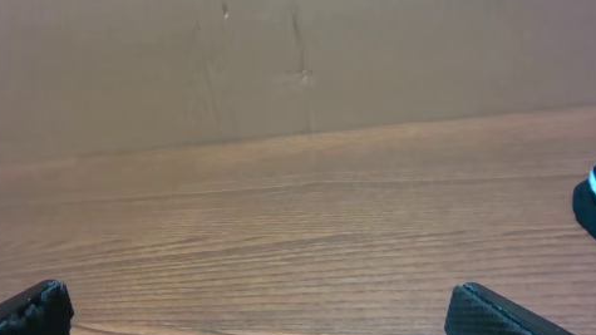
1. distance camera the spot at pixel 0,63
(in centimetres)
Depth: 66.7 centimetres.
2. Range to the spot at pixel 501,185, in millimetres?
447 millimetres or so.
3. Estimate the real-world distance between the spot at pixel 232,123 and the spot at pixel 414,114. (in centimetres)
Best guess: 28.3 centimetres.
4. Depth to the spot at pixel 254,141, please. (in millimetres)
Close to 659 millimetres.
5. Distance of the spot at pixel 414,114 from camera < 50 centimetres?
no
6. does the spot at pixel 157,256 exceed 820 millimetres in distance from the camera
no
